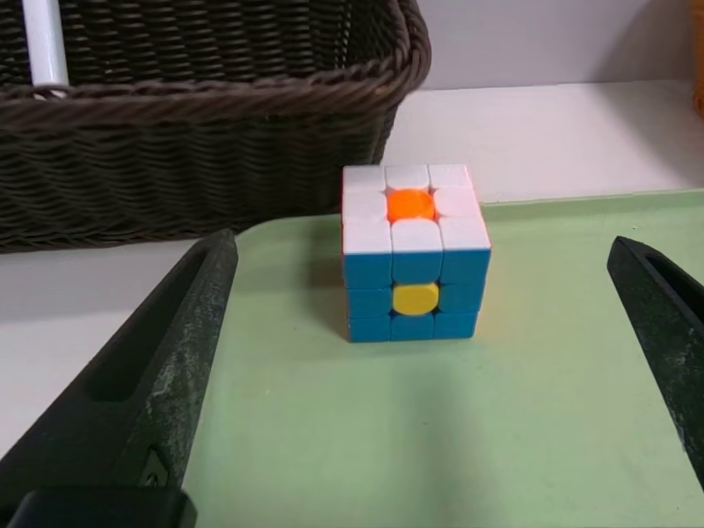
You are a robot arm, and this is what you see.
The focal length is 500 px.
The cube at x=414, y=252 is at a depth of 184 millimetres.
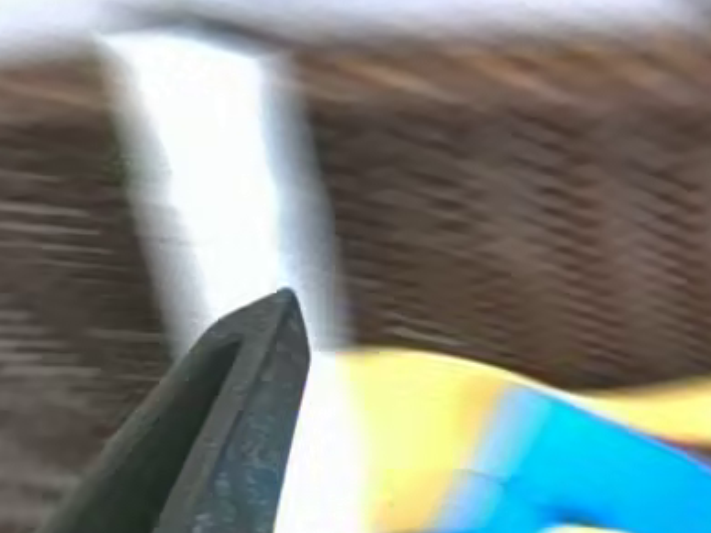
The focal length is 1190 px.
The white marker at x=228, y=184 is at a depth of 198 millimetres.
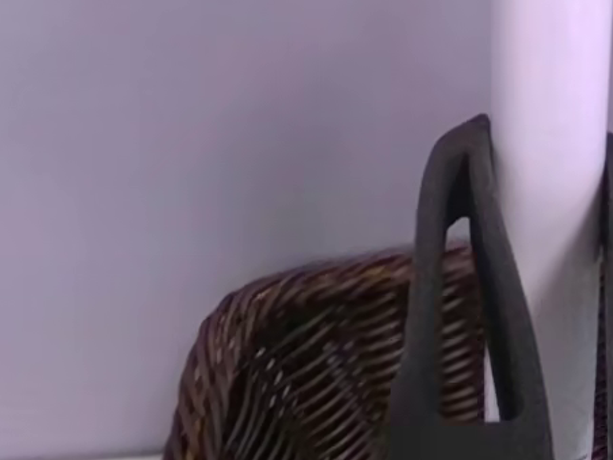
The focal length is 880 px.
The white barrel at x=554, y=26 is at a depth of 100 millimetres.
